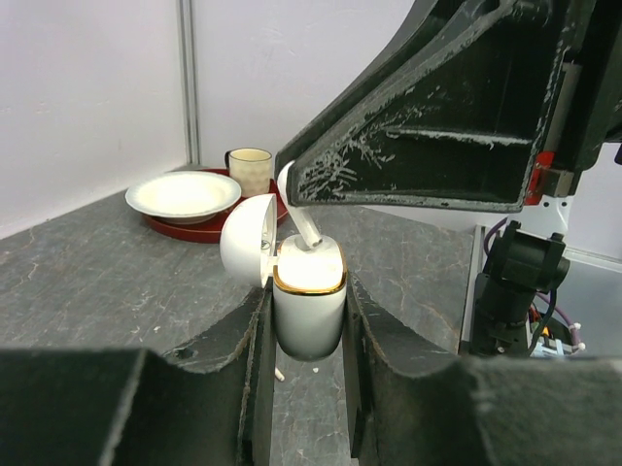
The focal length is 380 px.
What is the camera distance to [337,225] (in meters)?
0.76

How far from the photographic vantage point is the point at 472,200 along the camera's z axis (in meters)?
0.13

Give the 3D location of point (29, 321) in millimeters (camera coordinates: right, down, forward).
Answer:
(-349, 106, 458)

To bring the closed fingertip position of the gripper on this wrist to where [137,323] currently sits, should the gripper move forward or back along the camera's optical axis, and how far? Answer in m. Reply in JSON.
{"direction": "forward", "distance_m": 0.324}

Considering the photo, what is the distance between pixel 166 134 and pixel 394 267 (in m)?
0.64

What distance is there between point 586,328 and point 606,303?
103mm

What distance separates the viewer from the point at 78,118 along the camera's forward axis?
0.70 meters

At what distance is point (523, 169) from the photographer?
12.6 cm

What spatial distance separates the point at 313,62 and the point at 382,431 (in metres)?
0.84

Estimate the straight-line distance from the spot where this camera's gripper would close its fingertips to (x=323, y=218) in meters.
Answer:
0.62

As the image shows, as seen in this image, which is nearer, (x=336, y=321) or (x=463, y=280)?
(x=336, y=321)

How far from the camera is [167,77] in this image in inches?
34.49

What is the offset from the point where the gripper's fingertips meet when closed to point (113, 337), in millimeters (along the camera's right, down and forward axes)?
(-241, 104, 301)

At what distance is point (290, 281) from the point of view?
0.11 m

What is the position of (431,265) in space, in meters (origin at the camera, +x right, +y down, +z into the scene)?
(0.200, 0.053, 0.659)

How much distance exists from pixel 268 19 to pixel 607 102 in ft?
2.69

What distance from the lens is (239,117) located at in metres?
0.92

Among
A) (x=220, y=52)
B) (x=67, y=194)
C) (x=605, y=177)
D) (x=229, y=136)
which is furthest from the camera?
(x=229, y=136)

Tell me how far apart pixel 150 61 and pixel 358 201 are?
0.87 meters

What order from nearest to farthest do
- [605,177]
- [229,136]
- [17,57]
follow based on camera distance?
[17,57] < [605,177] < [229,136]

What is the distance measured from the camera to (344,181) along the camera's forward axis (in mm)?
122

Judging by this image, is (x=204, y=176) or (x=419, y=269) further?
(x=204, y=176)

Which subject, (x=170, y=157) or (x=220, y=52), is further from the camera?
(x=170, y=157)

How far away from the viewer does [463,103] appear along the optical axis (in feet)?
0.40

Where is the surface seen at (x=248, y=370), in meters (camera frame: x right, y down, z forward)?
(-0.013, 0.026, 0.073)

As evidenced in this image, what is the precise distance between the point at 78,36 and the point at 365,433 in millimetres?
827

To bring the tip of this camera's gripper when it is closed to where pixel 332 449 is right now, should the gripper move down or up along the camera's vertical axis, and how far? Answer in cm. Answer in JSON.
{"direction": "down", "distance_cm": 18.4}
